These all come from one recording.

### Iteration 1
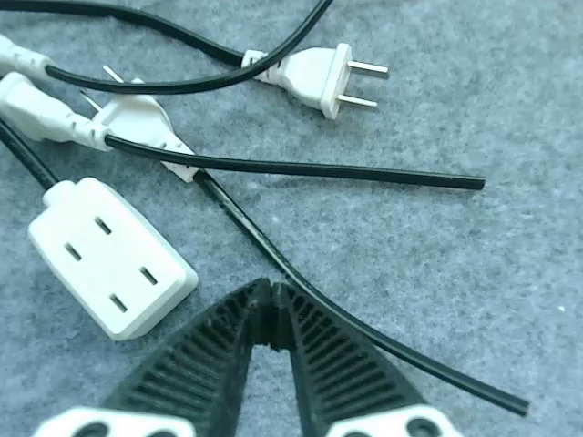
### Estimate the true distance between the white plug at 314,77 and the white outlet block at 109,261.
The distance from the white plug at 314,77 to the white outlet block at 109,261 is 8.6cm.

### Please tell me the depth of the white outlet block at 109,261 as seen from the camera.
The white outlet block at 109,261 has a depth from the camera of 12.5cm.

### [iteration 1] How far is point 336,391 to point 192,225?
The distance separating point 336,391 and point 192,225 is roughly 7.9cm.


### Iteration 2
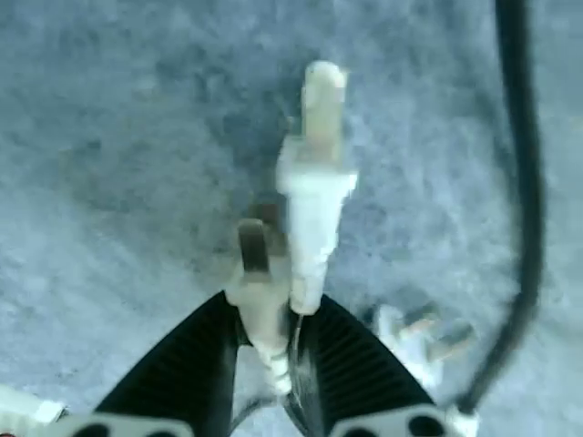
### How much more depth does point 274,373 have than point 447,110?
The difference in camera distance, point 274,373 minus point 447,110, is 3.7cm.

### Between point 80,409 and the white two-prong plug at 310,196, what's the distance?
The direct distance between point 80,409 and the white two-prong plug at 310,196 works out to 21.1cm.

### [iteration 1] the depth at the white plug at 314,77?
The depth at the white plug at 314,77 is 13.5cm.

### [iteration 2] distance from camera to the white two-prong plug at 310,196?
The z-distance from the camera to the white two-prong plug at 310,196 is 7.8cm.


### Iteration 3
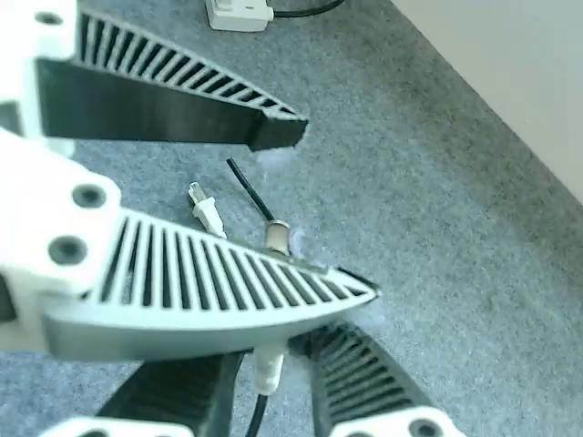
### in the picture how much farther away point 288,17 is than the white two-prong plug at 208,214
The depth of point 288,17 exceeds that of the white two-prong plug at 208,214 by 9.2cm.

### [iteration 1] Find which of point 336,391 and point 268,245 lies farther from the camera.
From the camera's viewpoint, the farther of point 336,391 and point 268,245 is point 268,245.

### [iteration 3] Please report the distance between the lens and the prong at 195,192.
The distance between the lens and the prong at 195,192 is 28.9cm.

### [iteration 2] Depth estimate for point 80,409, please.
From where the picture was taken, point 80,409 is about 21.7cm away.

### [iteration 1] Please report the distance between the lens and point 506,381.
The range from the camera to point 506,381 is 12.9cm.

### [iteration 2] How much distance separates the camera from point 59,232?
The picture puts point 59,232 at a depth of 13.3cm.

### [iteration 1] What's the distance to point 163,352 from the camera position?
The estimated depth of point 163,352 from the camera is 9.3cm.

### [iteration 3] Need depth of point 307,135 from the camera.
Looking through the camera, point 307,135 is about 35.9cm away.

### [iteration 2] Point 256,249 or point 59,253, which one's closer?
In the depth comparison of point 59,253 and point 256,249, the closer one is point 256,249.

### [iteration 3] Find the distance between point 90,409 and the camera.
Measured from the camera, point 90,409 is 24.8cm away.

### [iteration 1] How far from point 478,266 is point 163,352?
The segment joining point 163,352 and point 478,266 has a length of 10.0cm.

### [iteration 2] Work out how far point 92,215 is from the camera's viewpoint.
Measured from the camera, point 92,215 is 12.5cm away.

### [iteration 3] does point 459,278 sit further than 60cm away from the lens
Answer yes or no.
no

